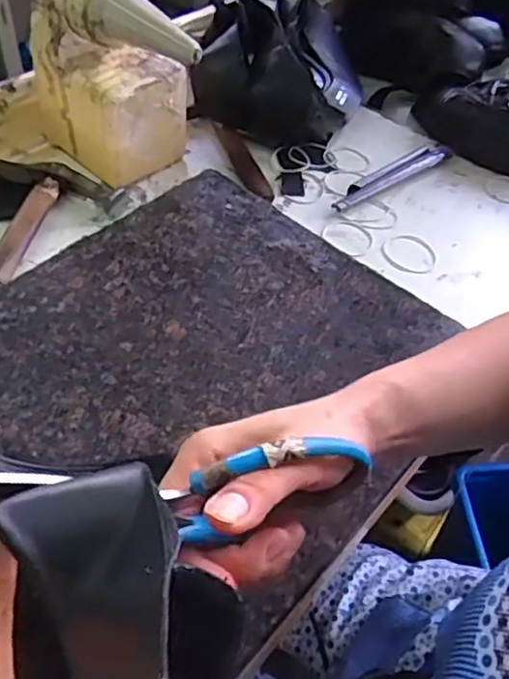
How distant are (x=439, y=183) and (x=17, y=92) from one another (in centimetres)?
48.2

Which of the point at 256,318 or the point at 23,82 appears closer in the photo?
the point at 256,318

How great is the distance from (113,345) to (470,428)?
0.950ft

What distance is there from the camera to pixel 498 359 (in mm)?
385

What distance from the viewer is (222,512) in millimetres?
246

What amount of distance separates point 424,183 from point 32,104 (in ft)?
1.47

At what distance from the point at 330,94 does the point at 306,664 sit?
2.140ft

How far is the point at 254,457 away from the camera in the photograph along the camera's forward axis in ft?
0.86

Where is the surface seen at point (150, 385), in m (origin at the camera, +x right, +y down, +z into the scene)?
(-0.081, 0.036, 0.505)

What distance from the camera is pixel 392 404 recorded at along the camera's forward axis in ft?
1.14

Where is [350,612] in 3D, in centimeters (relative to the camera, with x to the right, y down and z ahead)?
(9.0, 25.4, 60.2)

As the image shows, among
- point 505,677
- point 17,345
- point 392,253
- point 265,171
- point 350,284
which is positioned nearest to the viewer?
point 505,677

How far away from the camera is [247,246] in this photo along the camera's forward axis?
0.62m

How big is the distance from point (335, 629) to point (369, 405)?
13.77 inches

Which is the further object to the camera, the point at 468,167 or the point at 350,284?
the point at 468,167

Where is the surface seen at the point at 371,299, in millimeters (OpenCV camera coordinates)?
(106, -37, 580)

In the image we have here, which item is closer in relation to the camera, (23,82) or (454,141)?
(23,82)

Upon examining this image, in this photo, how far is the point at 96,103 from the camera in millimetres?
614

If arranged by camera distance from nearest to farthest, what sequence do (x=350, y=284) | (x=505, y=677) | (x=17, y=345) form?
(x=505, y=677), (x=17, y=345), (x=350, y=284)

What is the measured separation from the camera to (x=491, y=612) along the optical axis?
0.29 m

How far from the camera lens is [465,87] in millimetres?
786

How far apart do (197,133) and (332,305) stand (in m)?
0.32

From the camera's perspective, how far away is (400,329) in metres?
0.56
